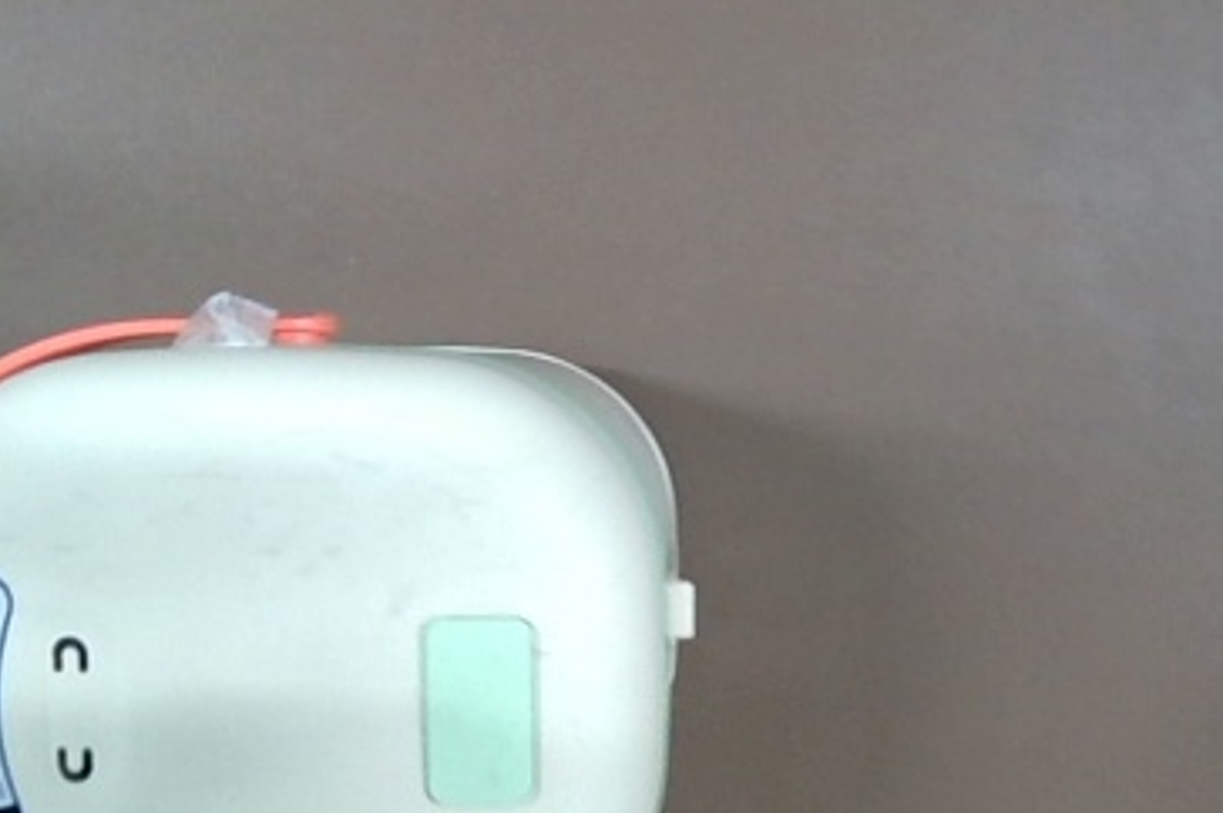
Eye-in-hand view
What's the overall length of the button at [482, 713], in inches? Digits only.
1.8
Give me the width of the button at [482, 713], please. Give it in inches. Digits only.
1.0
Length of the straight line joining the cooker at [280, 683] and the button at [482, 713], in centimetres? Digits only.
4.6
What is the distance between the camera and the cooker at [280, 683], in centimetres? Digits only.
29.5
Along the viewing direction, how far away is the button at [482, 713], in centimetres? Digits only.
29.7
